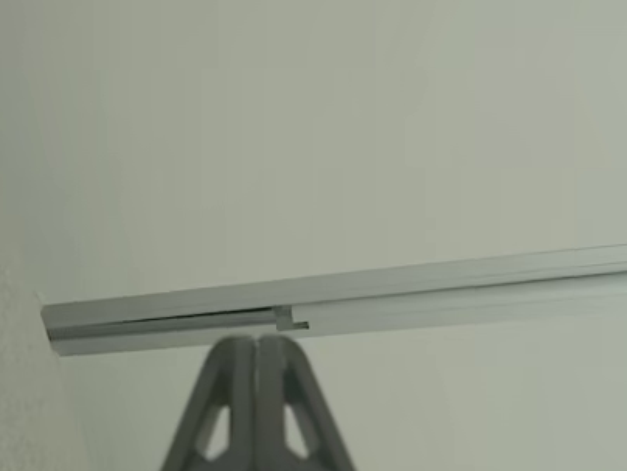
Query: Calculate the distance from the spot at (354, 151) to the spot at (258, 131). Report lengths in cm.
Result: about 8.7 centimeters
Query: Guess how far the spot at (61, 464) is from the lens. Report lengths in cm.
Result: about 38.7 centimeters
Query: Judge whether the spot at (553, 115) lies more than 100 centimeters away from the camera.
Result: no
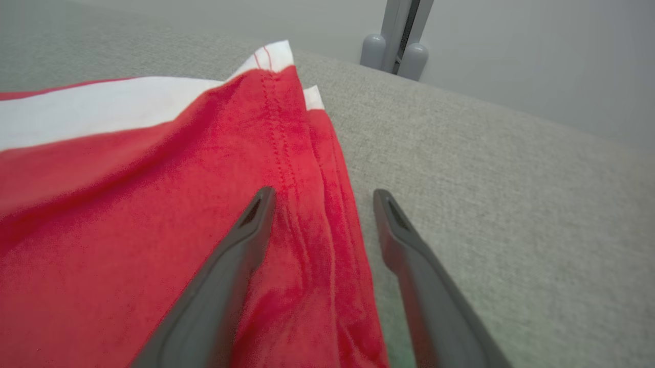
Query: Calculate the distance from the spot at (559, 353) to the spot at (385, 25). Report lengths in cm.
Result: about 42.5 centimeters
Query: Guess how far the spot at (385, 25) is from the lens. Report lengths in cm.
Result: about 38.7 centimeters
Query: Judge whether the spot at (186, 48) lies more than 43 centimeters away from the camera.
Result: no
